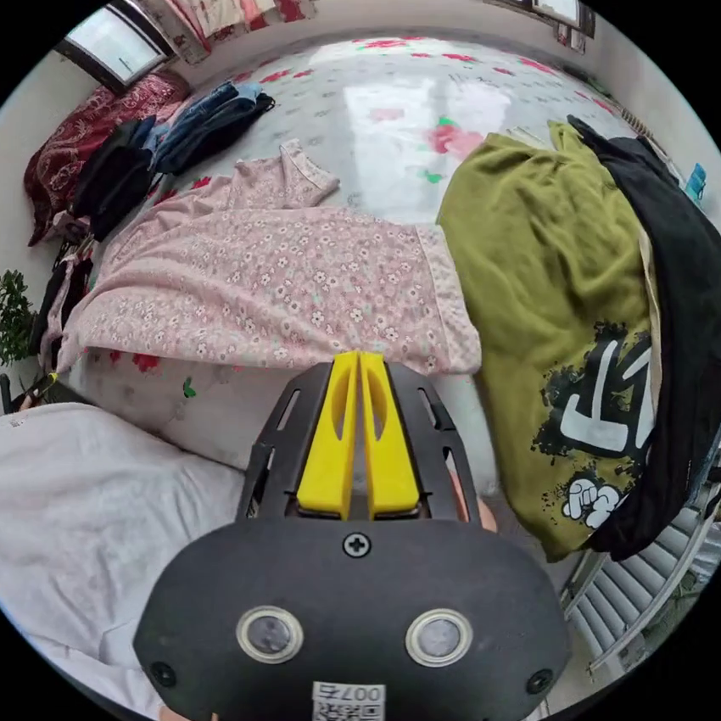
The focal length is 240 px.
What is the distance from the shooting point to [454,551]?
0.042m

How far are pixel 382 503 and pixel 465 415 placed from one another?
0.653 feet

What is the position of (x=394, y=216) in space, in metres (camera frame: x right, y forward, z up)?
(0.045, 0.271, 0.183)

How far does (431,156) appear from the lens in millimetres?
278

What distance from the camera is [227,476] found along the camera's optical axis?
266 mm

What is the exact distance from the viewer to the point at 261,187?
0.322 m

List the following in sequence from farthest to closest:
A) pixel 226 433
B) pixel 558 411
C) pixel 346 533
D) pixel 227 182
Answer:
1. pixel 227 182
2. pixel 226 433
3. pixel 558 411
4. pixel 346 533

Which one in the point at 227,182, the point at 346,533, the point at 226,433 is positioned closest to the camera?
the point at 346,533

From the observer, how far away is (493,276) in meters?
0.222

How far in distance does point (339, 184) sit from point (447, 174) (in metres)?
0.159

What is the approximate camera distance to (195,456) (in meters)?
0.270

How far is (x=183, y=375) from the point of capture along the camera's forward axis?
287 mm

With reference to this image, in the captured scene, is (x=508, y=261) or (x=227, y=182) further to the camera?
(x=227, y=182)

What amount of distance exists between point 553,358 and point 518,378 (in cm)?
5.2

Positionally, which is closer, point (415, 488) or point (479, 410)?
point (415, 488)

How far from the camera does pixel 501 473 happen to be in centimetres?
21.2

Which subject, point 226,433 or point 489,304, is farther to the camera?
point 226,433

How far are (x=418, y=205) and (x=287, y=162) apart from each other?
9.29 inches

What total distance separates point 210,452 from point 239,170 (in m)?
0.461

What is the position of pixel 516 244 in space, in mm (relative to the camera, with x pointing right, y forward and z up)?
(188, 232, 138)

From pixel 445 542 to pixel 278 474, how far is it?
49 mm

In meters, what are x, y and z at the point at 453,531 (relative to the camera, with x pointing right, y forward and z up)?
(0.023, 0.046, -0.041)

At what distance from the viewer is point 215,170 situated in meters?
0.359
